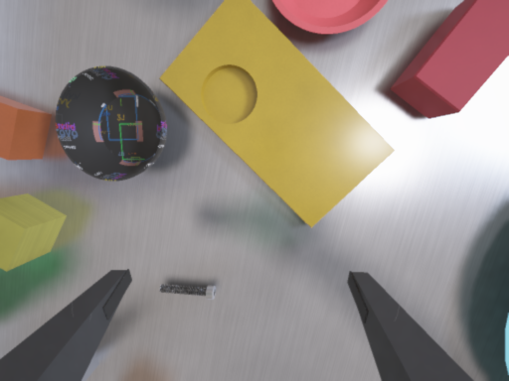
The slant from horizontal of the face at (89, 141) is 65°.
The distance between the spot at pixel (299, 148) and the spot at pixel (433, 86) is 2.9 inches.
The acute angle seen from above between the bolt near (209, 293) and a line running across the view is 3°.
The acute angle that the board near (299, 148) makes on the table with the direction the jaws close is 44°.
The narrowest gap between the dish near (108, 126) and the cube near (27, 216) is 2.0 inches.
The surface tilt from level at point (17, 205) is 90°.
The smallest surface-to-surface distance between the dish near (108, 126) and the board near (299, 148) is 0.4 inches.
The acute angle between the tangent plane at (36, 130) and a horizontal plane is 90°.
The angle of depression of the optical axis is 81°.
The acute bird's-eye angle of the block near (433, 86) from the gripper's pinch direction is 53°.
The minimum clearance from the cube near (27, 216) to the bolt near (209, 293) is 3.3 inches.
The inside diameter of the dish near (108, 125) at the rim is 2.4 inches.
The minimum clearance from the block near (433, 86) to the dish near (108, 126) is 5.3 inches.
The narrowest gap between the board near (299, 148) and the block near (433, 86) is 1.0 inches.
